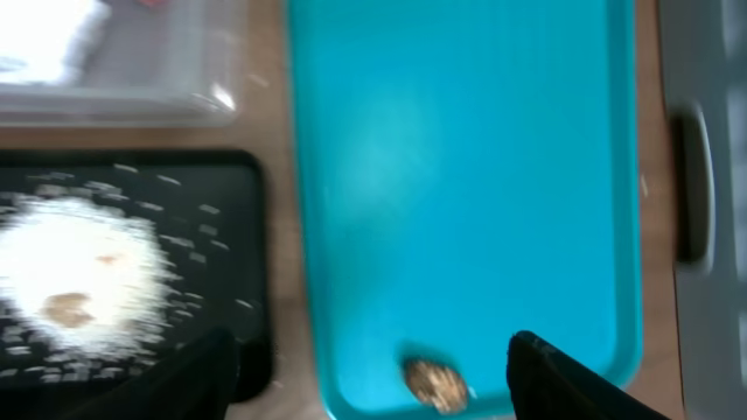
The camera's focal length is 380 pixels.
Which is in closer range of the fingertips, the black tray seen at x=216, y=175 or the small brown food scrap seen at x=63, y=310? Should be the black tray.
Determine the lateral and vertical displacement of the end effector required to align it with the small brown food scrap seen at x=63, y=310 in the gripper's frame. Move 23.6 cm left and 12.1 cm down.
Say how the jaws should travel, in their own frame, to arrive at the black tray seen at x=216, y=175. You'd move 12.5 cm left, 3.4 cm down and 21.0 cm forward.
